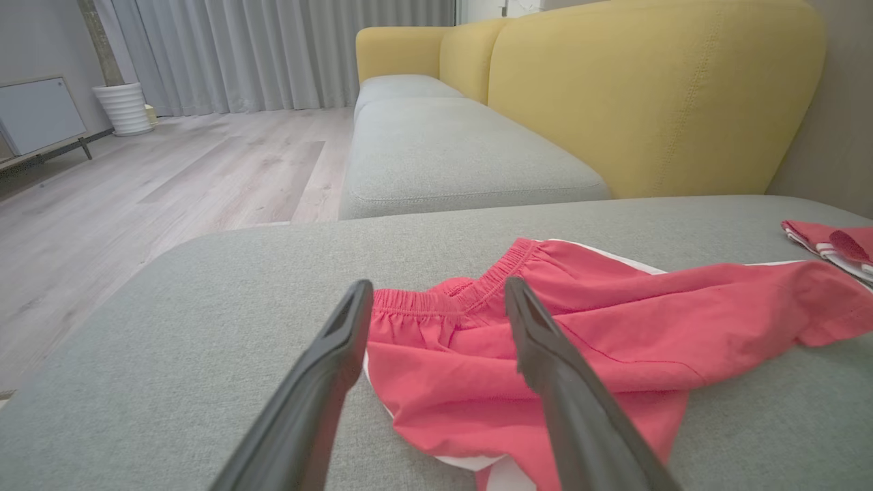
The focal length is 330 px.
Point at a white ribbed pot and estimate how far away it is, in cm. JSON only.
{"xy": [123, 99], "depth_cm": 243.3}
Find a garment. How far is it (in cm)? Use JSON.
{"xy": [671, 331], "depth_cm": 23.4}
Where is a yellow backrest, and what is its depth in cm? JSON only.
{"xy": [662, 84], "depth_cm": 59.1}
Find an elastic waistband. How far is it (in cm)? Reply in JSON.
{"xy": [392, 301], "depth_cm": 22.2}
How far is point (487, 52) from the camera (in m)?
1.500
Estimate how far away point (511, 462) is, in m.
0.187
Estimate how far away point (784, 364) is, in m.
0.235
